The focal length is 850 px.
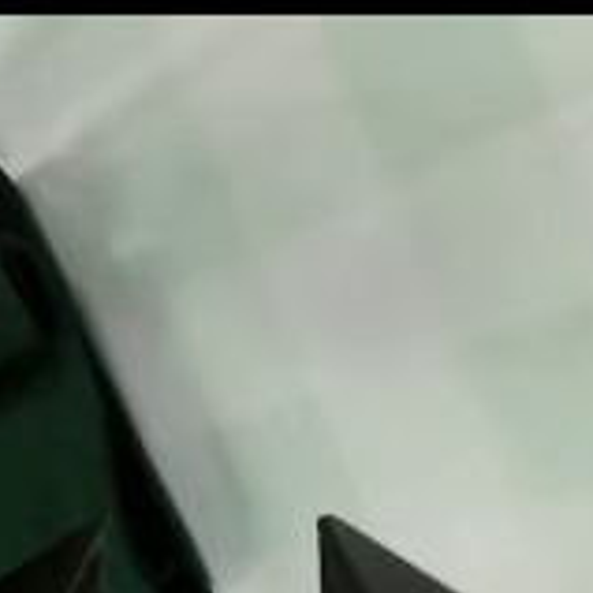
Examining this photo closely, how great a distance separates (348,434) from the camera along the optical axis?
0.226 meters

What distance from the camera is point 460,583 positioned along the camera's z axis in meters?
0.218

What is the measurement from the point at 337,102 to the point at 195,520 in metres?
0.133

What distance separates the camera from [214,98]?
227 millimetres

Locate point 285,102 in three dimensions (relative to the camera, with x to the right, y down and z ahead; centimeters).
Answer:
(-0.3, -4.8, 21.7)

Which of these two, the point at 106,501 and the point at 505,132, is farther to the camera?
the point at 106,501

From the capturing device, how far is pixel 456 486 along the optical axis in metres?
0.213

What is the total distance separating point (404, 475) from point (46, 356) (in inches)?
4.77

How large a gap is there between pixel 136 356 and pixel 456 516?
0.106 meters

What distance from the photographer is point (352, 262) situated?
216mm

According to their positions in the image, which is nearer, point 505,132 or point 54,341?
point 505,132

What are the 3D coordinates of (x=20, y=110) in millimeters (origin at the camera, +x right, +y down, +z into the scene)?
(-84, -57, 260)

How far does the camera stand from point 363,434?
0.223m

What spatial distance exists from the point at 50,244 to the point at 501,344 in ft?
0.471

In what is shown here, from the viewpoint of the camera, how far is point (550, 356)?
0.196 m

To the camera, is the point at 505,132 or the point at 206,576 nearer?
the point at 505,132

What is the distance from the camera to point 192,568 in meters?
0.264

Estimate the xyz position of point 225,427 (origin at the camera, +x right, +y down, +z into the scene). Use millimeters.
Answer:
(-21, 38, 247)

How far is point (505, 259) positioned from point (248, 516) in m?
0.108

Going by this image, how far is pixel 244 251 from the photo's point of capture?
232 millimetres

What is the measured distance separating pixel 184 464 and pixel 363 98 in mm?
121
